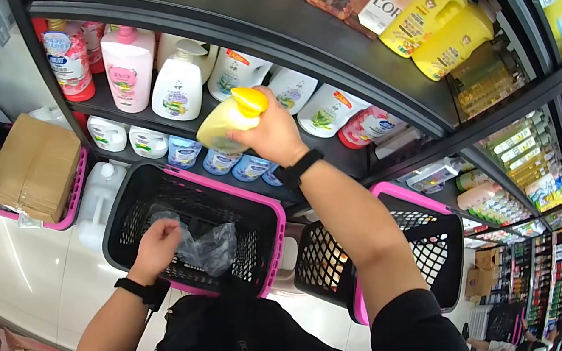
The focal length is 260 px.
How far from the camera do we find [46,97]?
595 millimetres

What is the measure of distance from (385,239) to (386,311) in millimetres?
105

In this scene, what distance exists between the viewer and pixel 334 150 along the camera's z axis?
2.517ft

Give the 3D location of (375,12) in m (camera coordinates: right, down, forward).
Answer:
(0.167, -0.259, 0.346)

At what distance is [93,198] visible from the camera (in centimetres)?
76.6

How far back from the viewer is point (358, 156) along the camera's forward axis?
2.551 feet

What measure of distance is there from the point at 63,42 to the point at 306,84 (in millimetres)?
517

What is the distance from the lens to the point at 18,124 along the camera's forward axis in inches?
19.52

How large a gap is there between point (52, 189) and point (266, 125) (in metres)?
0.671

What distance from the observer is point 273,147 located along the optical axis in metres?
0.408

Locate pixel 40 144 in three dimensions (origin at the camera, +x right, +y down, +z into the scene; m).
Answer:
(-0.735, -0.095, 0.548)

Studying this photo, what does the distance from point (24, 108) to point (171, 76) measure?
0.757 m

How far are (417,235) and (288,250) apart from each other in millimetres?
795

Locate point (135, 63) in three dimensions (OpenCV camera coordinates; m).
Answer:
(-0.251, -0.203, 0.381)

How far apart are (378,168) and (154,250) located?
2.230 feet

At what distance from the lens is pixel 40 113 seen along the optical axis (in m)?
0.617

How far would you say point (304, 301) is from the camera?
6.415 feet

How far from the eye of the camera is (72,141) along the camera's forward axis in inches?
24.75
